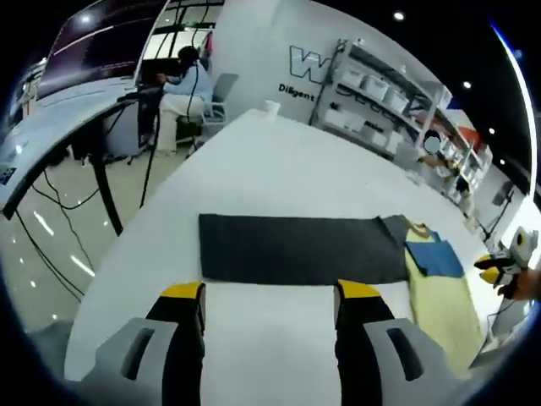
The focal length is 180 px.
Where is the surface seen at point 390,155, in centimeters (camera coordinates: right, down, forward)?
(157.1, -64.1, 200.1)

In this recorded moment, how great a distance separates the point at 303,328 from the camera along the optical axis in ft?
0.446

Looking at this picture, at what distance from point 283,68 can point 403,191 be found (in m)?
2.308

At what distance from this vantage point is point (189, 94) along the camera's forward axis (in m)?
1.394

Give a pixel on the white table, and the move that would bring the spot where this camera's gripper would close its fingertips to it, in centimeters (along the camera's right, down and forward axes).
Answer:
(279, 161), offset (1.5, -14.6, 28.4)

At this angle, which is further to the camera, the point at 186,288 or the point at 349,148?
the point at 349,148

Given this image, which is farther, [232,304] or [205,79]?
[205,79]

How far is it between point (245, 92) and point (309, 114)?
972 mm

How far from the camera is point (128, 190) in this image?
3.627ft

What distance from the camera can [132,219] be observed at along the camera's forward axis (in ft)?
0.549

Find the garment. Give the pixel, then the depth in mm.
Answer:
(338, 254), 226 mm

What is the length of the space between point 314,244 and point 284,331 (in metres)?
0.123

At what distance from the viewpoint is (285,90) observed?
217.2 centimetres

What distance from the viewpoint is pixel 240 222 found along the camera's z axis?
0.223 metres

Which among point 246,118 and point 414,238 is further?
point 246,118

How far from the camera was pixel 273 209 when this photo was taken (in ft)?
0.863

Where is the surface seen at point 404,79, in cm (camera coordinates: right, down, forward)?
(174.4, -163.8, 147.9)

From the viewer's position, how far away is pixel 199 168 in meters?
0.291

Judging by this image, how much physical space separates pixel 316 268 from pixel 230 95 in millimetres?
2517

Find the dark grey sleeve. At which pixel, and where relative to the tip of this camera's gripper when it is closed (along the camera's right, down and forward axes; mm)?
(296, 248), offset (30, 6, 90)
